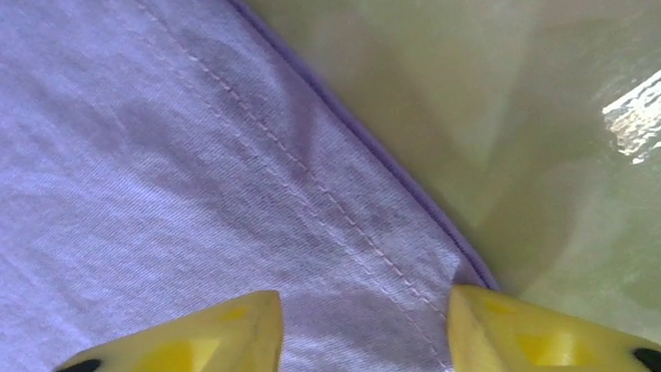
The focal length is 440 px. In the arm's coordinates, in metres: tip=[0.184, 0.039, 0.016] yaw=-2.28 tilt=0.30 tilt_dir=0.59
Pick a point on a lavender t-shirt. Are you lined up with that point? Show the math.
Lavender t-shirt: at (165, 148)
Going straight down, the gripper lands at: (375, 285)
Offset right in the image ~ -0.050 m
Offset up in the image ~ 0.031 m
Image right, in the arm's axes = (cos(yaw), sin(yaw)) = (cos(-2.28), sin(-2.28)) = (-0.651, -0.759)
Image up, in the arm's axes = (-sin(yaw), cos(yaw)) = (0.759, -0.651)
Move = offset right * image right + offset up * image up = -0.050 * (-0.651, -0.759) + 0.031 * (0.759, -0.651) = (0.056, 0.018) m
Goal = tip + move = (0.184, 0.039) + (0.056, 0.018) = (0.240, 0.057) m
Distance to move = sqrt(0.056**2 + 0.018**2) = 0.059 m
Lined up (within 0.02 m)? 0.059 >= 0.02, so no
